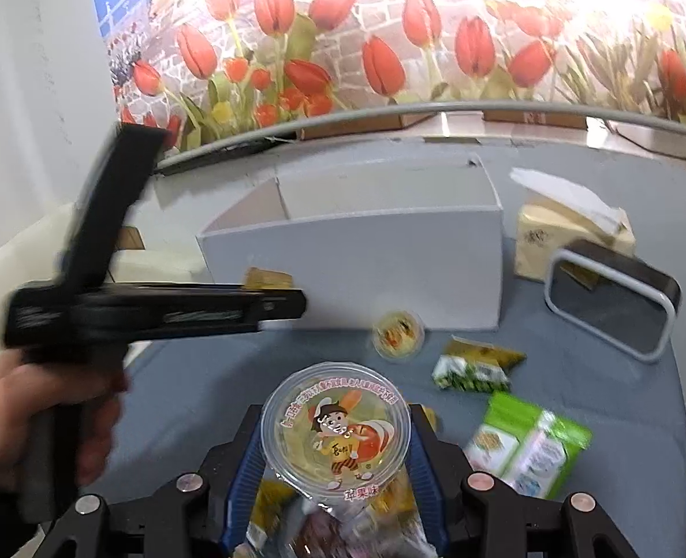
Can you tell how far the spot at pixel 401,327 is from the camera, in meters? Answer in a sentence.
The depth of the spot at pixel 401,327 is 0.300 m.
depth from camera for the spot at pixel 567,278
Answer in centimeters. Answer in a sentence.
The depth of the spot at pixel 567,278 is 29.4 cm.
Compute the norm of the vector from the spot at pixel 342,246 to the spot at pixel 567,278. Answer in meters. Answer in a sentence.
The 3D distance between the spot at pixel 342,246 and the spot at pixel 567,278 comes to 0.217 m.
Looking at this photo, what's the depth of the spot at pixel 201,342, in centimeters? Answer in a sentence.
The spot at pixel 201,342 appears at a camera distance of 38.0 cm.
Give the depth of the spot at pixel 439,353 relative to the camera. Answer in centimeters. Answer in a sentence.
Measured from the camera, the spot at pixel 439,353 is 29.7 cm away.
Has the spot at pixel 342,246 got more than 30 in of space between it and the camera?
No
